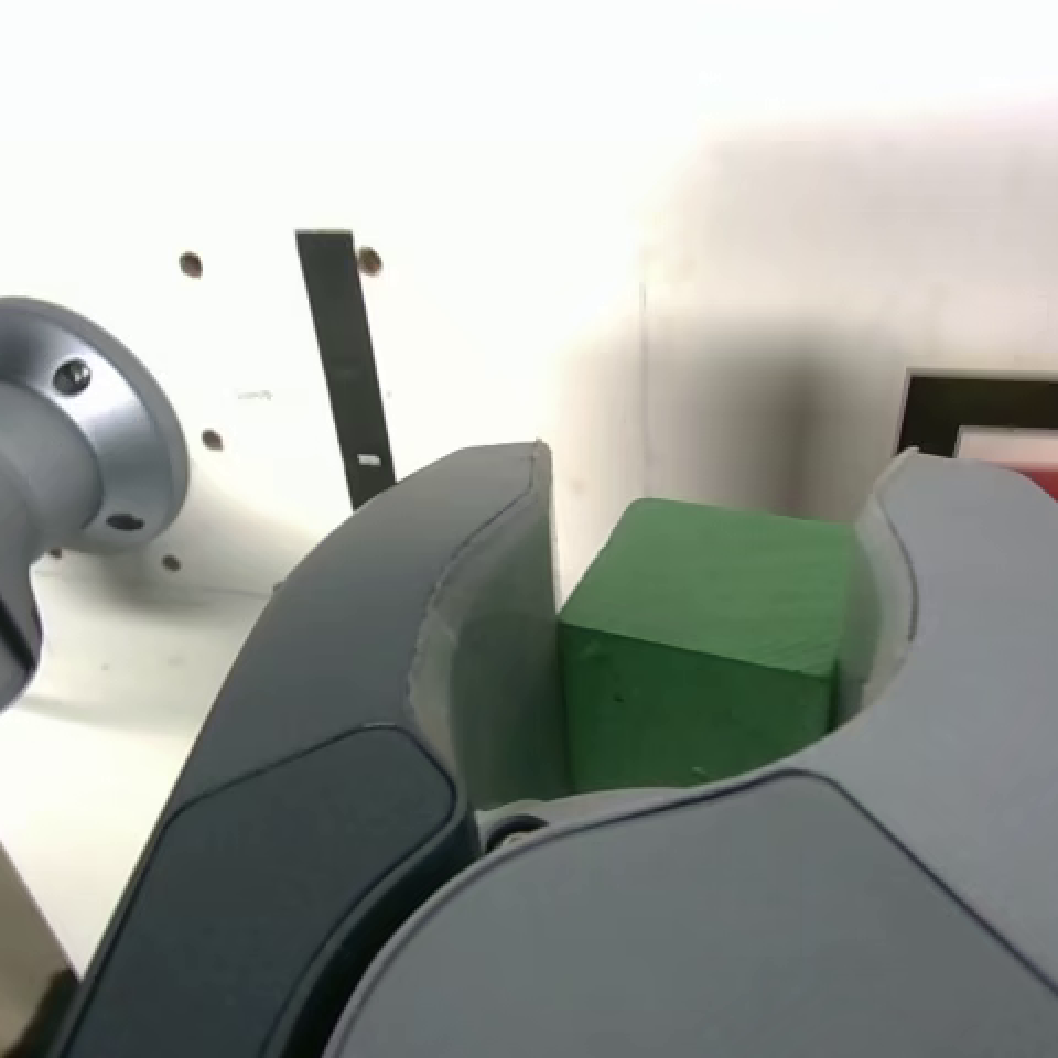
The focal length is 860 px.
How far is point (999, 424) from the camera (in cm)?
25.9
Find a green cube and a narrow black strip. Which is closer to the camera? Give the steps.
Green cube: pixel (699, 627), depth ≈ 11.7 cm
Narrow black strip: pixel (327, 252), depth ≈ 27.3 cm
Compare the depths: 11.7 < 27.3
Closer: green cube
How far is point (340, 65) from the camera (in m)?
0.242
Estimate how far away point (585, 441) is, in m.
0.291
